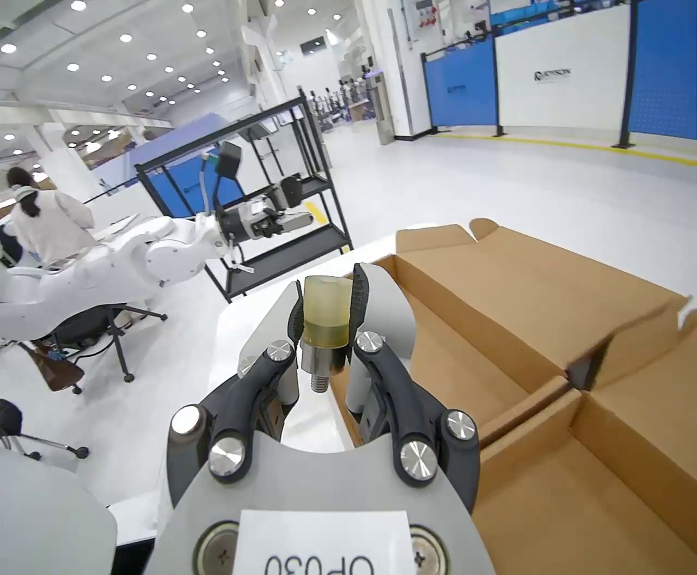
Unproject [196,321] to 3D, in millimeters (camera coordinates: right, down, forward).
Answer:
(-1079, 288, 2014)

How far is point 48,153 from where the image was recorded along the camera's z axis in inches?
134.99

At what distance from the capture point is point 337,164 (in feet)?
13.920

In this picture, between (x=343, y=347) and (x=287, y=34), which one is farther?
(x=287, y=34)

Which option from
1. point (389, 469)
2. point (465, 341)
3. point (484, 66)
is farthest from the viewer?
point (484, 66)

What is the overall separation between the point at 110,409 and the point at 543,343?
216.2 cm

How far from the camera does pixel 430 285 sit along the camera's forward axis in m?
0.424

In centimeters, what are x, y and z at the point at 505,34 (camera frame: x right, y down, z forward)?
(171.5, -256.7, 247.2)

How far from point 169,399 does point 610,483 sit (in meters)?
1.787

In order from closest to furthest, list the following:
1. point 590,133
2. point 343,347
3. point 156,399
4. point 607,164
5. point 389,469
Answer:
1. point 389,469
2. point 343,347
3. point 156,399
4. point 607,164
5. point 590,133

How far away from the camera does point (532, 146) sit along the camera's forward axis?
248.8cm

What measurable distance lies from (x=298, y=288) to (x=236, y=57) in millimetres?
6313

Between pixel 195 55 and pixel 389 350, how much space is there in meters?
6.312

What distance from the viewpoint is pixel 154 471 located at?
3.753ft

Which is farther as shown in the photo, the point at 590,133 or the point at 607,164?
the point at 590,133

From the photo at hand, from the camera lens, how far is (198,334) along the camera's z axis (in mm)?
1866

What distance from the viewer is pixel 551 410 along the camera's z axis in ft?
0.757

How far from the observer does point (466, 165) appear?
2627 mm

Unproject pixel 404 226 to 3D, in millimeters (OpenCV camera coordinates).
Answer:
(516, -444, 2074)

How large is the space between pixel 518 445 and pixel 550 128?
369.3 centimetres

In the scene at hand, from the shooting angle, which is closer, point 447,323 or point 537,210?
point 447,323

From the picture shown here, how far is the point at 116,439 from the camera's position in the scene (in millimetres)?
1356

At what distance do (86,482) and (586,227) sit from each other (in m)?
2.964
